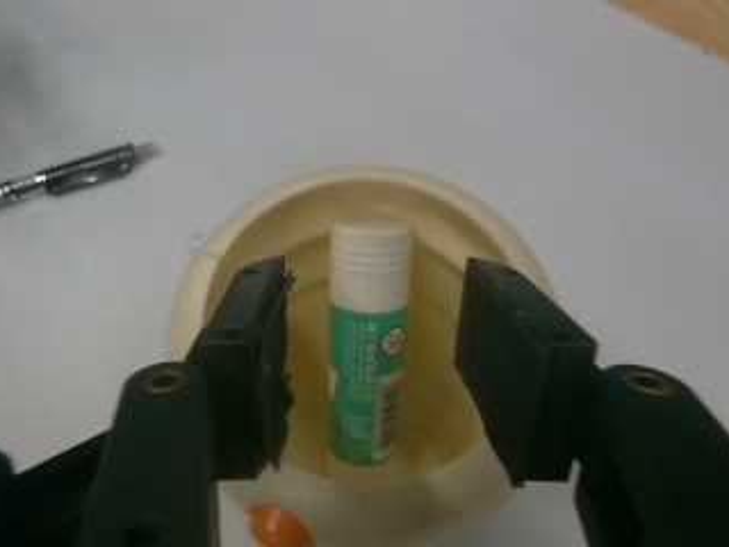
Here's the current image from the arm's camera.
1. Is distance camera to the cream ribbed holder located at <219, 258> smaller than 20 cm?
yes
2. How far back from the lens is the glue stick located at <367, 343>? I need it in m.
0.148 m
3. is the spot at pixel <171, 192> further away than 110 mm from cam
yes
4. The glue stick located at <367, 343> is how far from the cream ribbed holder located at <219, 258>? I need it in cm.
5.1 cm
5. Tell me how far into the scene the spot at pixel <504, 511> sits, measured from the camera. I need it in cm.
18.9 cm
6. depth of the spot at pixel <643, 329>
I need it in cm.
22.4 cm
